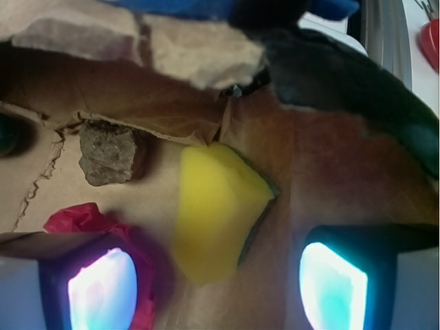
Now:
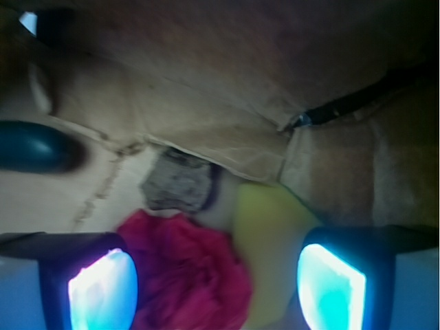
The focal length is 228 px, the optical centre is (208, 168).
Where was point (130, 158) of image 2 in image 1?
[71, 138]
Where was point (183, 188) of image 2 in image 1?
[109, 154]
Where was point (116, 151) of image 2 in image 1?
[56, 131]
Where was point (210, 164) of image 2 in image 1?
[133, 130]
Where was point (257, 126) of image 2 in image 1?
[195, 98]
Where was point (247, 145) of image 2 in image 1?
[181, 115]
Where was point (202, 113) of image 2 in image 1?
[141, 91]
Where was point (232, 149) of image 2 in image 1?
[164, 119]
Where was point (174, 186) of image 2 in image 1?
[99, 153]
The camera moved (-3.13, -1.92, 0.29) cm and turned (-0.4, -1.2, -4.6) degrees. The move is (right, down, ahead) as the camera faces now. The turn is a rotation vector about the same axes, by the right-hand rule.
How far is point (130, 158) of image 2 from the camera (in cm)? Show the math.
Match in image 1: (71, 138)
Lens distortion: small
With the camera's turn undone = (71, 138) rotated by (0.4, 1.2, 4.6) degrees = (80, 126)
Shift in x = 80 - 130 = -50 px
Pixels from centre = 80 - 208 = -128 px
Depth = (focal length · move right - pixels from centre · move ahead) / shift = (228 · (-3.13) - (-128) · 0.29) / (-50) = (-713.64 - (-37.12)) / (-50) = -676.52 / (-50) = 13.5 cm
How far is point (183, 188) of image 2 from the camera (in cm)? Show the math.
Match in image 1: (109, 154)
Lens distortion: small
With the camera's turn undone = (109, 154) rotated by (0.4, 1.2, 4.6) degrees = (116, 145)
Shift in x = 116 - 183 = -67 px
Pixels from centre = 116 - 208 = -92 px
Depth = (focal length · move right - pixels from centre · move ahead) / shift = (228 · (-3.13) - (-92) · 0.29) / (-67) = (-713.64 - (-26.68)) / (-67) = -686.96 / (-67) = 10.3 cm
